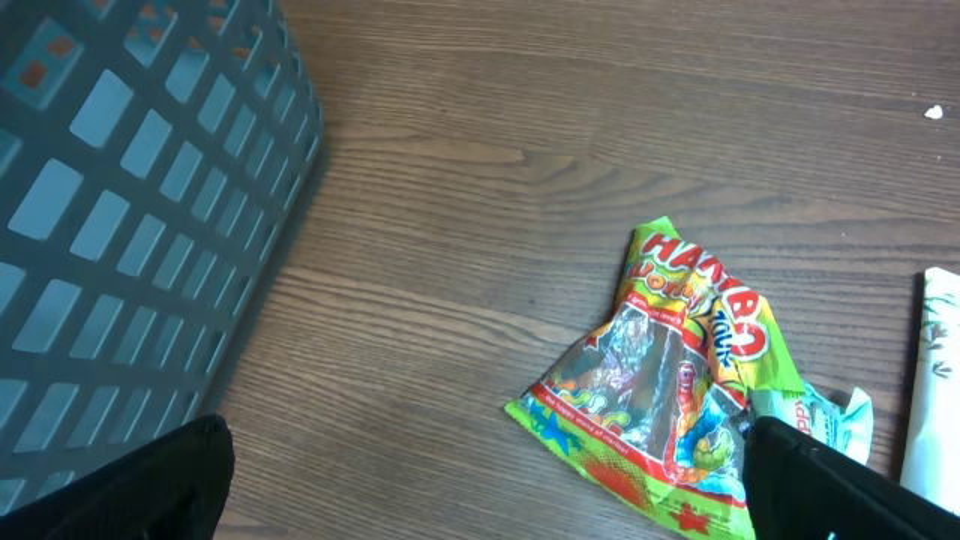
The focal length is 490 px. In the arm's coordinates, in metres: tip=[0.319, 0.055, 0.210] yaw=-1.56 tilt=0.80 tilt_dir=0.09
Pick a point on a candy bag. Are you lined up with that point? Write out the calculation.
Candy bag: at (635, 407)
Going straight down, the gripper lands at: (508, 442)
Error right in the picture ~ 0.070 m
Error up in the picture ~ 0.019 m
Picture right, in the arm's axes = (cos(yaw), sin(yaw)) = (cos(-1.56), sin(-1.56)) = (0.011, -1.000)
Picture up, in the arm's axes = (-sin(yaw), cos(yaw)) = (1.000, 0.011)
Move = error right * picture right + error up * picture up = 0.070 * (0.011, -1.000) + 0.019 * (1.000, 0.011) = (0.020, -0.070) m
New position = tip + move = (0.319, 0.055) + (0.020, -0.070) = (0.339, -0.015) m
Length of the move = sqrt(0.020**2 + (-0.070)**2) = 0.073 m
Lined up (within 0.02 m)? 0.073 >= 0.02, so no
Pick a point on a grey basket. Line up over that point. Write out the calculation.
Grey basket: at (161, 117)
Going straight down, the gripper lands at: (508, 442)
Error right in the picture ~ -0.137 m
Error up in the picture ~ 0.123 m
Picture right, in the arm's axes = (cos(yaw), sin(yaw)) = (cos(-1.56), sin(-1.56)) = (0.011, -1.000)
Picture up, in the arm's axes = (-sin(yaw), cos(yaw)) = (1.000, 0.011)
Move = error right * picture right + error up * picture up = -0.137 * (0.011, -1.000) + 0.123 * (1.000, 0.011) = (0.121, 0.138) m
New position = tip + move = (0.319, 0.055) + (0.121, 0.138) = (0.440, 0.193) m
Length of the move = sqrt(0.121**2 + 0.138**2) = 0.184 m
Lined up to begin with (within 0.02 m)? 0.184 >= 0.02, so no
